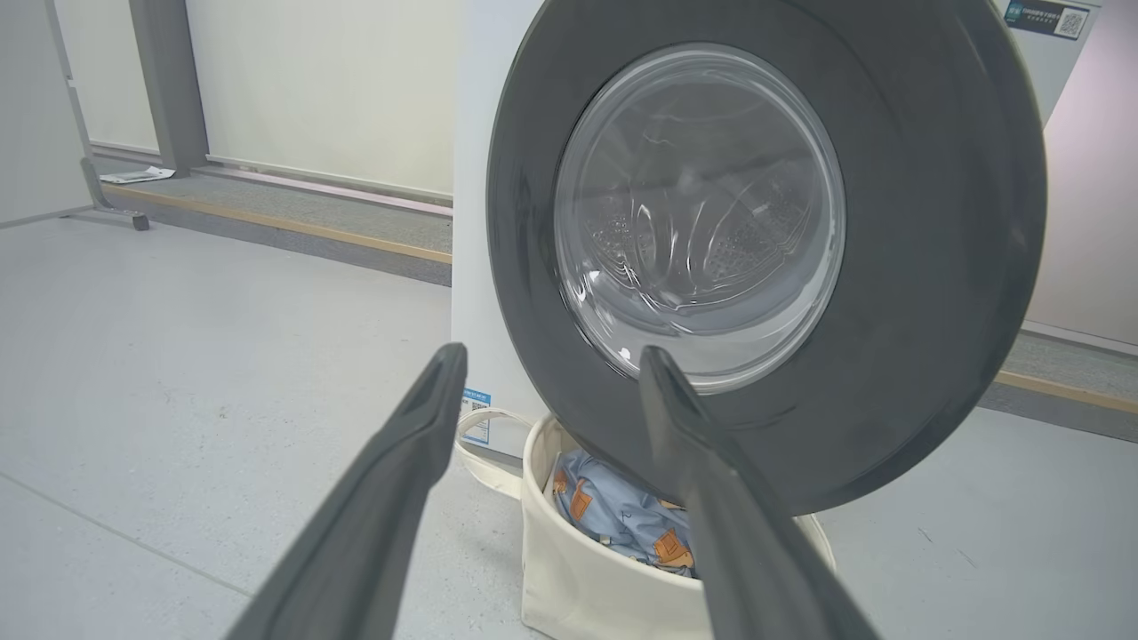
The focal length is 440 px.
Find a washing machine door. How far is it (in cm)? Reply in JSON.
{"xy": [933, 267], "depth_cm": 24.1}
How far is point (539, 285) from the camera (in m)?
0.560
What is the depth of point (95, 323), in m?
1.001
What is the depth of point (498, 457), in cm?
77.4
